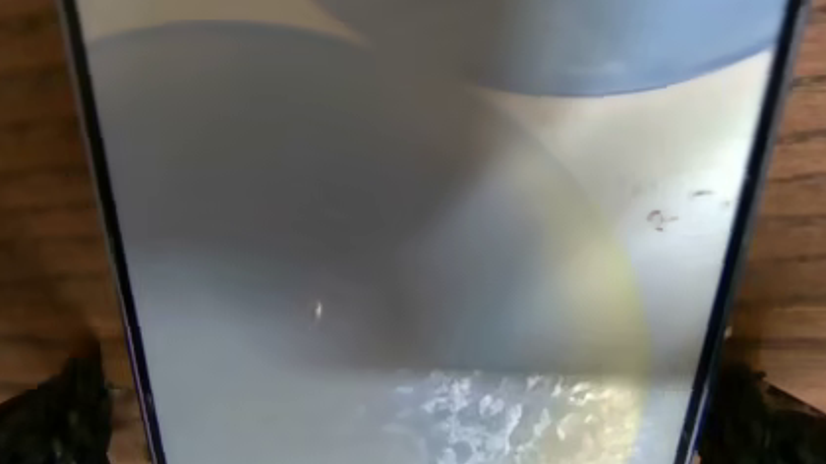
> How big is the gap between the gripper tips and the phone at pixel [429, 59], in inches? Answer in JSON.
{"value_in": 2.1}
